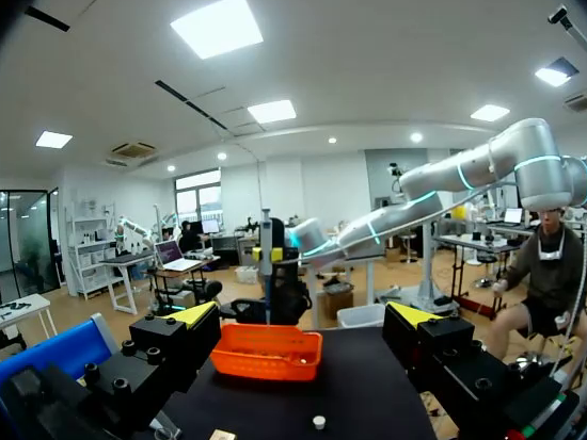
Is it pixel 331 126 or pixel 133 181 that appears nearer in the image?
pixel 331 126

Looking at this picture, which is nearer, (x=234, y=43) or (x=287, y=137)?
(x=234, y=43)

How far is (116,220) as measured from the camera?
3.855 m

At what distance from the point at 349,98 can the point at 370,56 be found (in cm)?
98.4

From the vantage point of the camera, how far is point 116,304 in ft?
8.511

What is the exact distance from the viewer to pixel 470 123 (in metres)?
3.122

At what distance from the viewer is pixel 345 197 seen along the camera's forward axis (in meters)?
5.232

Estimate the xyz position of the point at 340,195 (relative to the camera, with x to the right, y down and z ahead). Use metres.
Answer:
(1.116, -0.579, 5.241)

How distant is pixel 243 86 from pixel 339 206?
3.637 meters

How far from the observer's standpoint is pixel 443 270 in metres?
3.085

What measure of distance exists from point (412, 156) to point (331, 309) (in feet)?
15.140

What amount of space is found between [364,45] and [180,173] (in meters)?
5.287

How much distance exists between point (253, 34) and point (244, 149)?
10.509 feet

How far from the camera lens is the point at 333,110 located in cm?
312.9

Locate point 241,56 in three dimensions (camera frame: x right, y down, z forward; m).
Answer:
(-0.495, -1.526, 1.676)

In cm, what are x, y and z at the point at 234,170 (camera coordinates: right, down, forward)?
(-150.0, -124.2, 551.8)

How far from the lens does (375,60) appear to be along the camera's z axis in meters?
1.808

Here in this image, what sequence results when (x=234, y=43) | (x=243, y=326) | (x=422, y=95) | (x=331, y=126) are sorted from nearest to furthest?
(x=243, y=326) → (x=234, y=43) → (x=422, y=95) → (x=331, y=126)

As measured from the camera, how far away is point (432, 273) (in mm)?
3070

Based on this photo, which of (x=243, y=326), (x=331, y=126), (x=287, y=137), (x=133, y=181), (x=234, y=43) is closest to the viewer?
(x=243, y=326)

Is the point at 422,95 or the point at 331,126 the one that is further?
the point at 331,126

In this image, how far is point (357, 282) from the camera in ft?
10.672

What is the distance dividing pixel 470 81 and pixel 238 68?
2787mm
